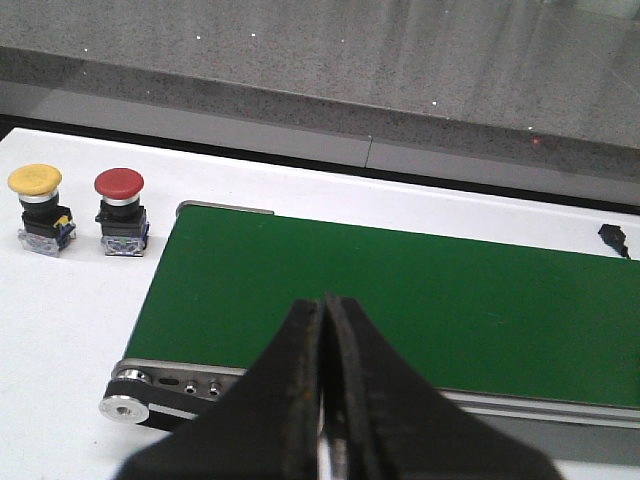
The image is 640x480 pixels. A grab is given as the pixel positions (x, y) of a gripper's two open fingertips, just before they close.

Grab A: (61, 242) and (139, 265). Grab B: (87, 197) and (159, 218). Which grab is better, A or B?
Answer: B

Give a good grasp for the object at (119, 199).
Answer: [[84, 213], [159, 205]]

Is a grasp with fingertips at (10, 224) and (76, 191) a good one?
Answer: Yes

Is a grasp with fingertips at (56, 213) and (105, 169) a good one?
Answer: No

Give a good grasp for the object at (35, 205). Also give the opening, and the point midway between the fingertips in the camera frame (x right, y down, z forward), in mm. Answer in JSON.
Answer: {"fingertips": [[1, 213], [81, 198]], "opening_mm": 60, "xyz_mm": [-234, -10, 416]}

